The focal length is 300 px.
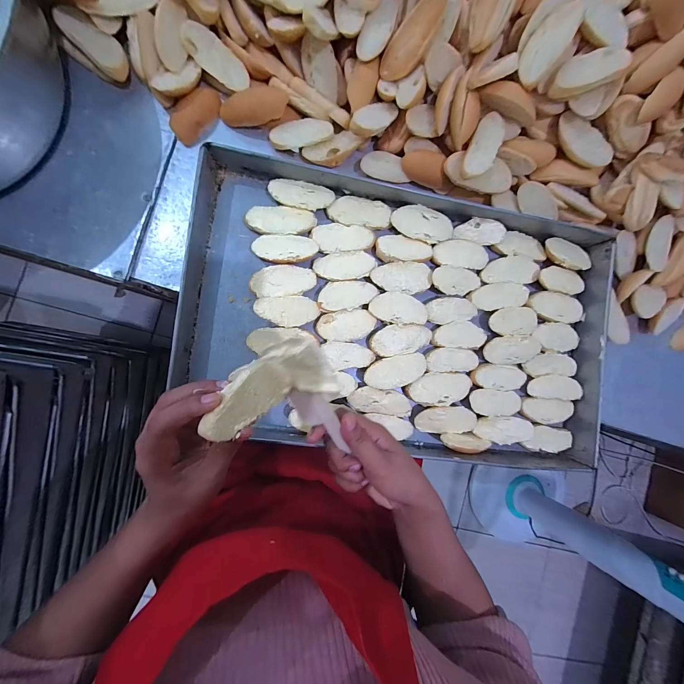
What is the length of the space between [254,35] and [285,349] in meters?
0.42

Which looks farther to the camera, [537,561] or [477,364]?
[537,561]

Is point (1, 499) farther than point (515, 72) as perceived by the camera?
No

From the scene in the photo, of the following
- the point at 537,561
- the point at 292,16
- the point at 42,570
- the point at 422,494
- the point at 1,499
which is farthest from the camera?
the point at 537,561

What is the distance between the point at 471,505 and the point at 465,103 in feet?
4.02

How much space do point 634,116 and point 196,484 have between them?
2.340 feet

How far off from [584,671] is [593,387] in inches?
58.54

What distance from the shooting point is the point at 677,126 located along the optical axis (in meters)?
0.45

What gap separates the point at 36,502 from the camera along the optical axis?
39.3 cm

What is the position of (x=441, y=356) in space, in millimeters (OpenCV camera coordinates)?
(148, 21, 445)

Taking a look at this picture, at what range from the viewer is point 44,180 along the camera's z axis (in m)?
0.38

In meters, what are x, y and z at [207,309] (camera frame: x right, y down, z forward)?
(-0.186, -0.045, 0.414)

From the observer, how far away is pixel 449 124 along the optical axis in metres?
0.42

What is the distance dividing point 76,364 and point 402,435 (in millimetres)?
473

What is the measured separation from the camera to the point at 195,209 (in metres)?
0.37

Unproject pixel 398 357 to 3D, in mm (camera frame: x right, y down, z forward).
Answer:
(81, 22, 431)

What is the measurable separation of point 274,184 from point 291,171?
1.23 inches

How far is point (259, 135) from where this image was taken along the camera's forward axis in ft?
1.42

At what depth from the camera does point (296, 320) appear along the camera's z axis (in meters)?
0.41

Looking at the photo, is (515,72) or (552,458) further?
(552,458)

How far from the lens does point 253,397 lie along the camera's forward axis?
9.36 inches

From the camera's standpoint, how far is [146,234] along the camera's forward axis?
0.40 m

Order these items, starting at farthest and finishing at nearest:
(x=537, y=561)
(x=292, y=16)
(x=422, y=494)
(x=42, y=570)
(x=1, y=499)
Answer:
(x=537, y=561) → (x=42, y=570) → (x=292, y=16) → (x=1, y=499) → (x=422, y=494)
